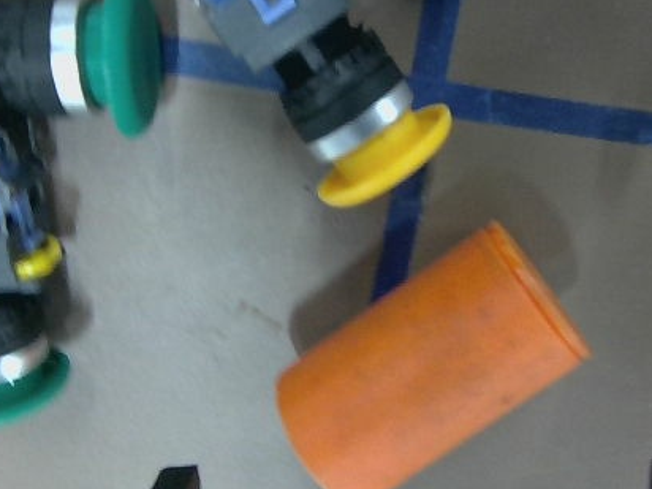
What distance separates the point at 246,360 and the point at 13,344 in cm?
7.0

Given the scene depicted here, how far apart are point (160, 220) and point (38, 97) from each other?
0.058 meters

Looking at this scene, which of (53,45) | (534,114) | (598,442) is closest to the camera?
(53,45)

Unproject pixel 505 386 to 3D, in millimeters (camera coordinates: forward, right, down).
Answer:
(197, 48, 38)

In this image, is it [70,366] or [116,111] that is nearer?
[116,111]

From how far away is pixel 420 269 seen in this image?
9.00 inches

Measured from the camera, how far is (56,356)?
223mm

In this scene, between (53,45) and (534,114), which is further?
(534,114)

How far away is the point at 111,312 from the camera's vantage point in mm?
230

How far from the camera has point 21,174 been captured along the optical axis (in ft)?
0.636

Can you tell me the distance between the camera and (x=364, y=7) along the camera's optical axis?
19.4cm

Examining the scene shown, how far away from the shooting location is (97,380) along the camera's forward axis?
0.240 metres

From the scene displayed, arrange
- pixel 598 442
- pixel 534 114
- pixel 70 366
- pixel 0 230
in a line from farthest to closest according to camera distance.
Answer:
pixel 598 442 > pixel 70 366 > pixel 534 114 > pixel 0 230

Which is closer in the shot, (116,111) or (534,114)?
(116,111)

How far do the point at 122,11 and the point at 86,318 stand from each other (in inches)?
4.08

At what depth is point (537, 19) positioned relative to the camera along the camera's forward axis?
19.6cm

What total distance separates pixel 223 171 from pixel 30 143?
5.2cm

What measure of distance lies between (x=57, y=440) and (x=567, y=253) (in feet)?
0.578

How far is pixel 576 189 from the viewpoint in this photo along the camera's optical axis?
21.7cm

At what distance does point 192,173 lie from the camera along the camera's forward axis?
0.212 m

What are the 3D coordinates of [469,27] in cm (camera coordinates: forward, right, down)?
(19.6, 3.9, -5.9)

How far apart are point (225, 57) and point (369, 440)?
112mm

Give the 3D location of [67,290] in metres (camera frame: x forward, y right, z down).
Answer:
(0.226, -0.078, 0.014)
